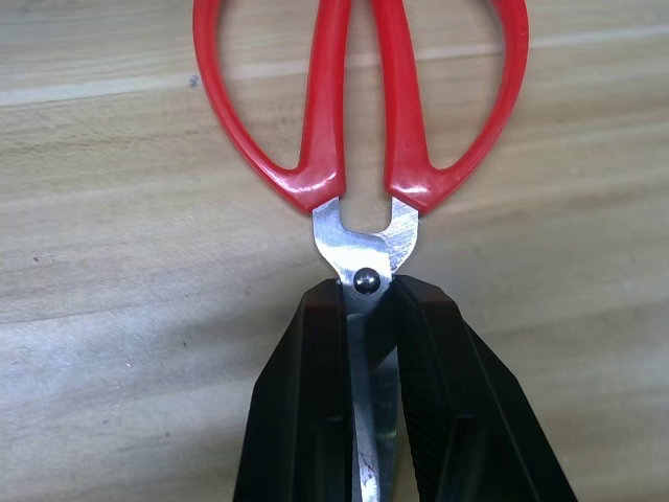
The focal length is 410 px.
camera range to the surface at (58, 453) - 9 cm
the surface at (131, 350) z distance from camera - 10 cm
the surface at (510, 76) depth from viewpoint - 11 cm
